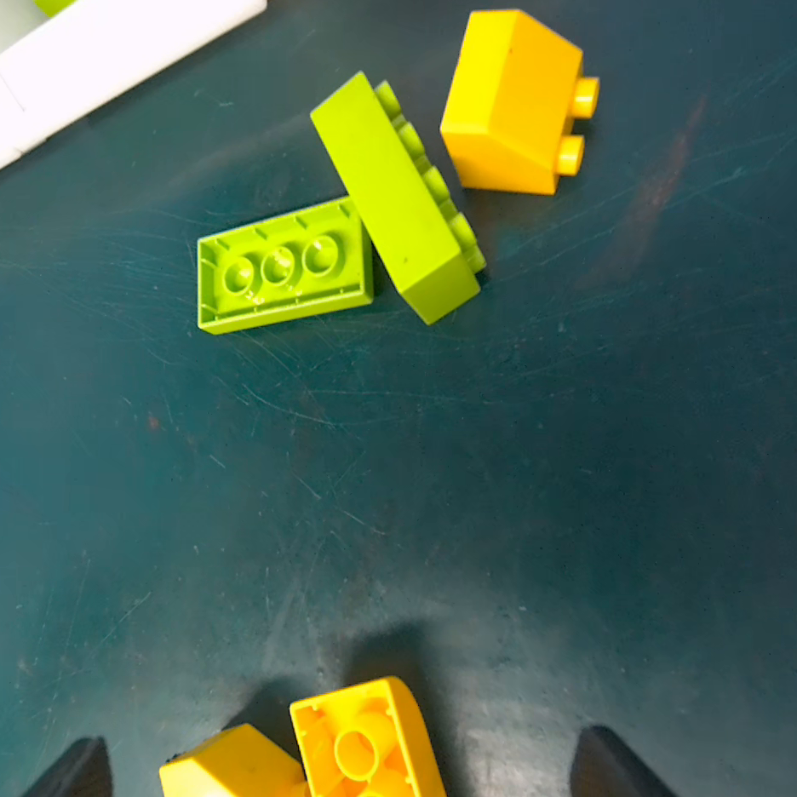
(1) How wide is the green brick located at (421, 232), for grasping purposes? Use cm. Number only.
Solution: 2.4
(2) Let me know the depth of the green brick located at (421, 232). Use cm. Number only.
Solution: 16.0
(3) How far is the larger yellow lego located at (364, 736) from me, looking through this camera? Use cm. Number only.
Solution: 16.2
